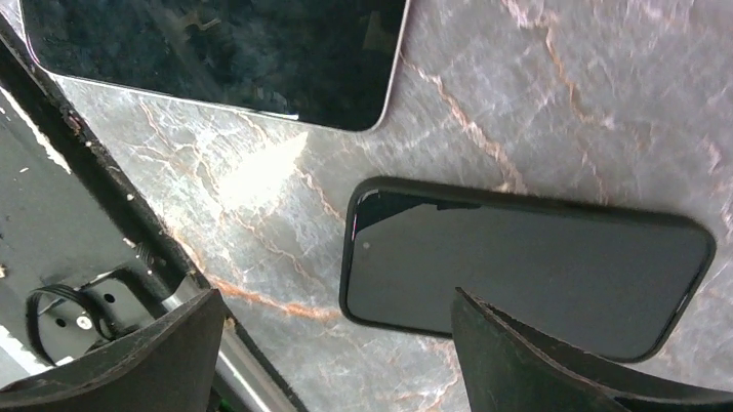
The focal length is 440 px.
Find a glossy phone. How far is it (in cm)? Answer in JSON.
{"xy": [291, 58], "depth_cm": 16.8}
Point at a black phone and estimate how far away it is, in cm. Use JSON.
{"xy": [589, 271], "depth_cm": 19.1}
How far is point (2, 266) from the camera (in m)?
0.237
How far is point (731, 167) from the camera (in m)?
0.173
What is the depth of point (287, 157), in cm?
19.5
